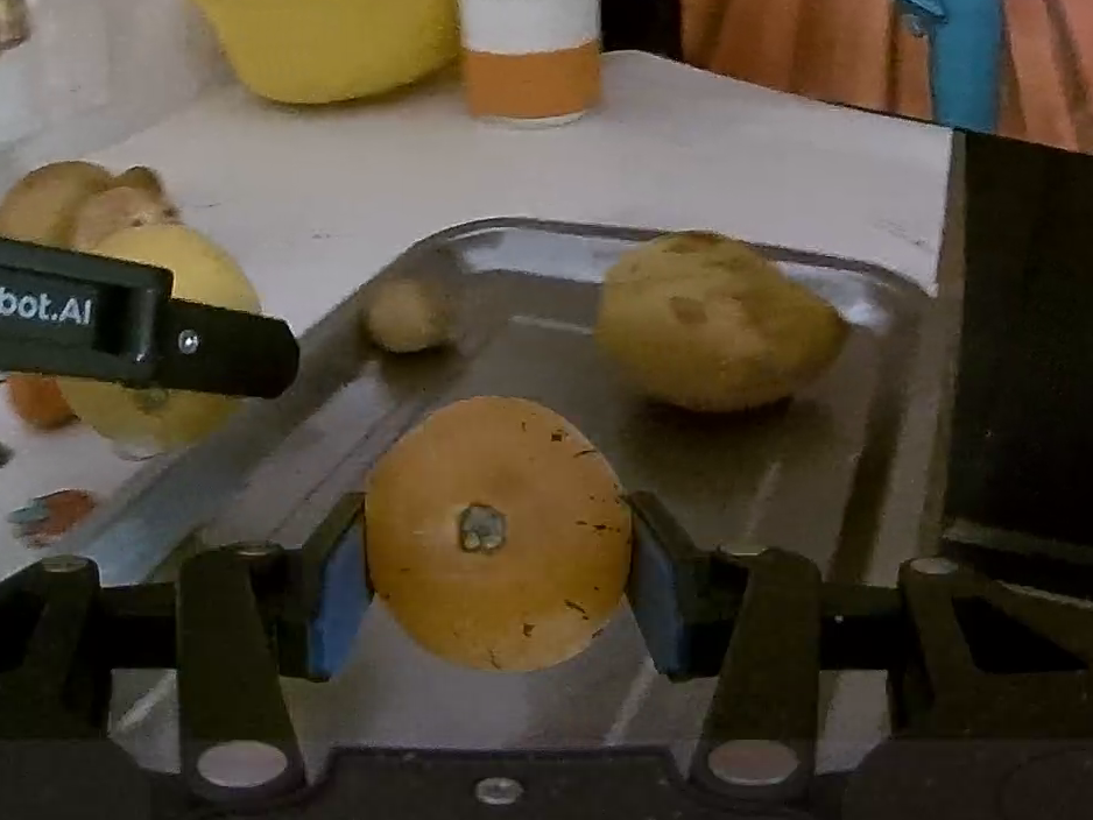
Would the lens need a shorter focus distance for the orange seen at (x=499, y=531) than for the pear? yes
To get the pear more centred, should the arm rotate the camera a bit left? no
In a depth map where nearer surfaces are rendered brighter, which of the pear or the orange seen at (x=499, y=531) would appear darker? the pear
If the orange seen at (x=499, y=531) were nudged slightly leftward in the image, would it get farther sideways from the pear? yes
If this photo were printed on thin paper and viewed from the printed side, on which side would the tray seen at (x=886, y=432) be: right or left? right
